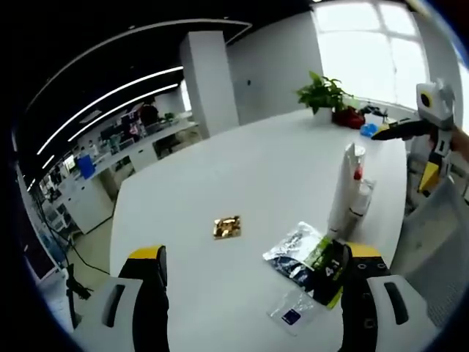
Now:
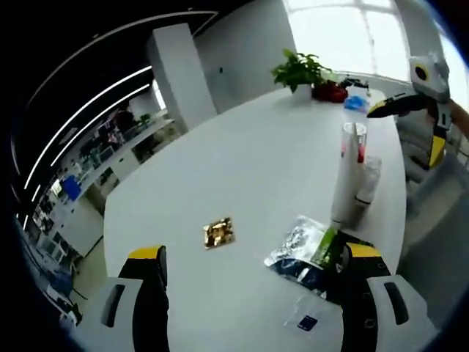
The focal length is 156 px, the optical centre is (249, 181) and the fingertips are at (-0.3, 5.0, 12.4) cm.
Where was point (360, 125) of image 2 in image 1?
[360, 147]
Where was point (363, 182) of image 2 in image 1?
[358, 196]
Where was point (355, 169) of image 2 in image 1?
[351, 184]
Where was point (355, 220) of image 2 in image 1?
[348, 231]
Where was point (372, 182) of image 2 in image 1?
[365, 197]
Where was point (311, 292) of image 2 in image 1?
[299, 289]
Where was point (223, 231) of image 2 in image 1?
[231, 226]
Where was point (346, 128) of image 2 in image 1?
[348, 150]
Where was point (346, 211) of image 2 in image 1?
[342, 221]
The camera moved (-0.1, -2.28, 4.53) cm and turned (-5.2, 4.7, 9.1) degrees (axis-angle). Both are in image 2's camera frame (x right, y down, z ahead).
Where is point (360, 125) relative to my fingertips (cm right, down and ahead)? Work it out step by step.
In image 1: (360, 147)
Lens distortion: significant, but it mostly cancels in the depth
With the camera's turn undone = (360, 147) rotated by (5.2, -4.7, -9.1) degrees = (337, 118)
Shift in x = 337 - 360 = -23 px
Pixels from centre = 337 - 249 = 88 px
Depth = (focal length · move right - pixels from centre · move ahead) / shift = (156 · (-0.1) - 88 · 4.53) / (-23) = (-15.6 - 398.64) / (-23) = -414.24 / (-23) = 18.0 cm
Right of the camera ≈ 17.0 cm
Down from the camera ≈ -8.5 cm
From the fingertips = (right, down, depth) - fingertips = (17.0, -8.5, 18.0) - (-0.3, 5.0, 12.4) = (17.3, -13.5, 5.6) cm
Between the fingers? no
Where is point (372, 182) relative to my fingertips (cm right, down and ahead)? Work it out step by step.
In image 1: (365, 197)
Lens distortion: too large to triangulate
Estimated depth ≈ 15.7 cm
Right of the camera ≈ 16.2 cm
Down from the camera ≈ 0.2 cm
From the fingertips = (right, down, depth) - fingertips = (16.2, 0.2, 15.7) - (-0.3, 5.0, 12.4) = (16.5, -4.8, 3.3) cm
Between the fingers? no
